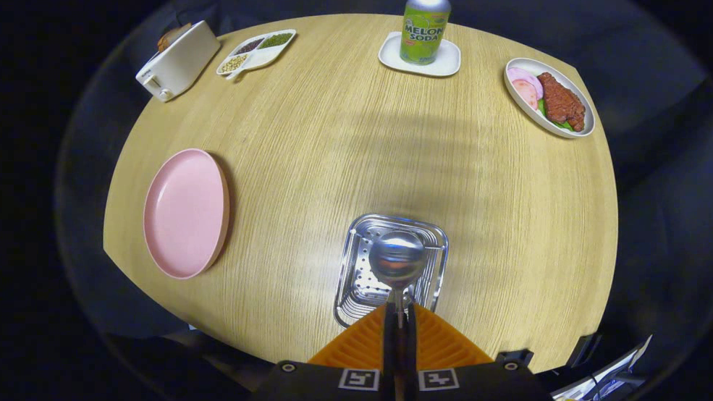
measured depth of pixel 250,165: 307 millimetres
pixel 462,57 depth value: 316 millimetres
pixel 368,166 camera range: 284 millimetres
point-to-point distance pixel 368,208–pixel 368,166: 58 millimetres
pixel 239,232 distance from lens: 285 millimetres
